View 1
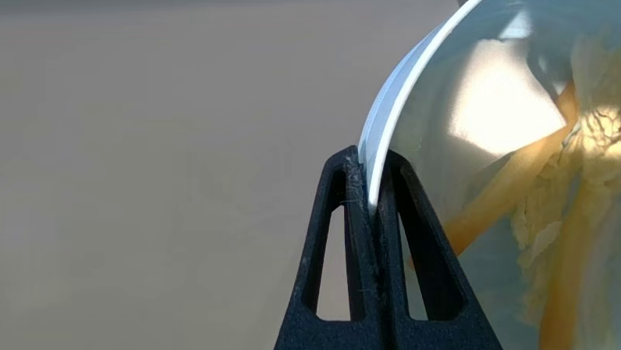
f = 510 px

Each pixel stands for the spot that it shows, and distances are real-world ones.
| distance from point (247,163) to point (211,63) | 2 inches |
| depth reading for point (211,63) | 10 inches |
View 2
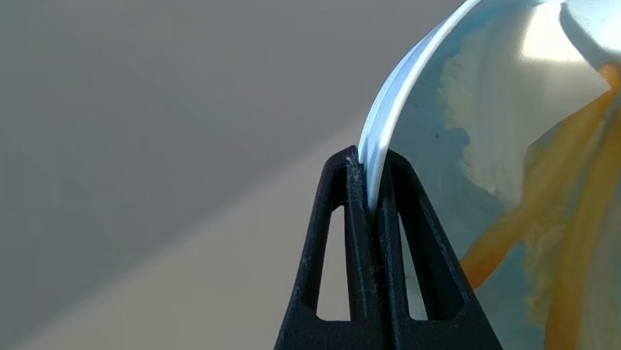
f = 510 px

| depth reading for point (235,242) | 10 inches |
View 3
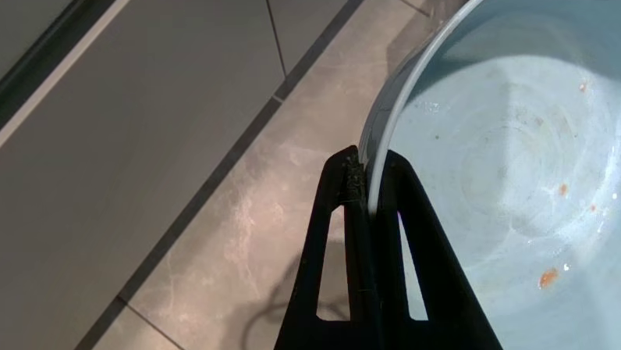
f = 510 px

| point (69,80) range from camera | 12 inches |
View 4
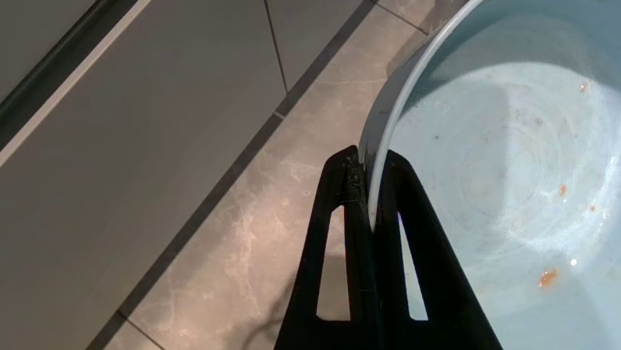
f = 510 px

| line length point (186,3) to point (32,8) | 5 inches |
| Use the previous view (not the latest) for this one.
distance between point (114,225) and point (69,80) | 8 inches |
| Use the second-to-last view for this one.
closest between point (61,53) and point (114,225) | Point (61,53) |
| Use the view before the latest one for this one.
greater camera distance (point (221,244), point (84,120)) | Point (221,244) |
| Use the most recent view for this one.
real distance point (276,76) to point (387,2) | 12 inches |
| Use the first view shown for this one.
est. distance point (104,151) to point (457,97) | 5 inches |
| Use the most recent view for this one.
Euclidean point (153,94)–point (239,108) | 6 inches |
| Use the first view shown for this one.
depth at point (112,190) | 8 inches |
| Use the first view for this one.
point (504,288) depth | 7 inches |
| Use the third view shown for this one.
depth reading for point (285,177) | 28 inches |
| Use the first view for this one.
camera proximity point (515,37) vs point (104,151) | Point (515,37) |
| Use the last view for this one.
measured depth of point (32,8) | 10 inches |
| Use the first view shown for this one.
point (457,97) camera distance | 7 inches |
